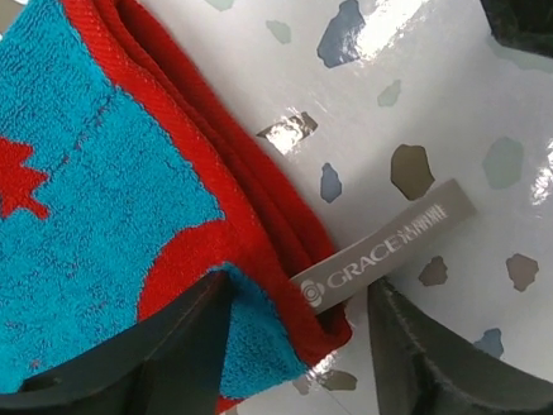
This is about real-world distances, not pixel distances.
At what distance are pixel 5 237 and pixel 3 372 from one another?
58 mm

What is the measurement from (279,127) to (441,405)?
0.102 metres

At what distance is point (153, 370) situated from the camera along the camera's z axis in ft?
0.268

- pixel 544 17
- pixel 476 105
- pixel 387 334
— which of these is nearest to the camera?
pixel 544 17

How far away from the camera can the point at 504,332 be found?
140mm

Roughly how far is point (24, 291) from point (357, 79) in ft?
0.446

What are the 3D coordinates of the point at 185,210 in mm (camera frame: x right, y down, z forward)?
(-26, 1, 148)

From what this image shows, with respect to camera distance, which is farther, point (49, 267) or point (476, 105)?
point (49, 267)

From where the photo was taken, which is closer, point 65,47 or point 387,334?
point 387,334

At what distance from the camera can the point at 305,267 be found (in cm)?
14.3

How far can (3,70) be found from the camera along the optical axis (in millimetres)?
154

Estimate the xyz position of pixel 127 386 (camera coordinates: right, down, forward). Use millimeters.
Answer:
(-21, 26, 73)

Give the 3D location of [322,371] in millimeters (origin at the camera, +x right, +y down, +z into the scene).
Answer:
(15, 55, 165)

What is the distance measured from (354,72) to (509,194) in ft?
0.178

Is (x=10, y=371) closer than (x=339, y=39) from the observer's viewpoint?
No

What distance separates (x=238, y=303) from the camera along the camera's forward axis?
0.147m

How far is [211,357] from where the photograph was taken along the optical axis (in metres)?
0.123

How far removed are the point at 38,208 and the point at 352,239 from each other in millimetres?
102

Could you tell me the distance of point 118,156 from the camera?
151mm

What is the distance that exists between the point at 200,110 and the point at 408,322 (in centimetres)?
8.5

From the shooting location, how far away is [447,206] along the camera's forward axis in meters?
0.136

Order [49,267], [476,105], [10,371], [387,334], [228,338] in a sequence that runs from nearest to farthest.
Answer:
1. [387,334]
2. [476,105]
3. [228,338]
4. [49,267]
5. [10,371]

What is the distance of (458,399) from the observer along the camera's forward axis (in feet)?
0.186
